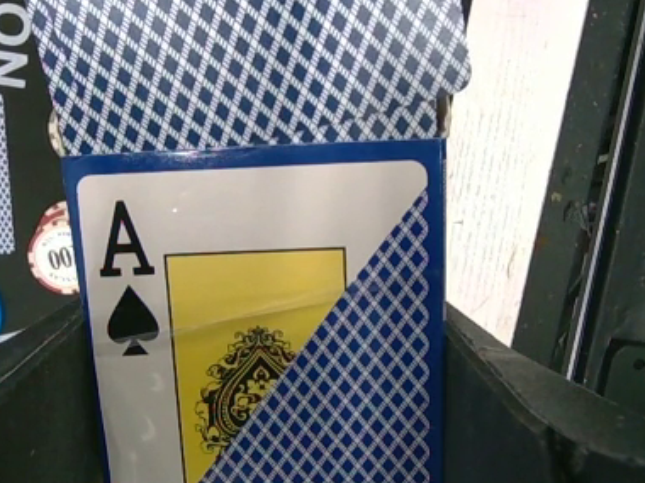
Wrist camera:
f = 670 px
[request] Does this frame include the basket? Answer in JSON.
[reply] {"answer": false}
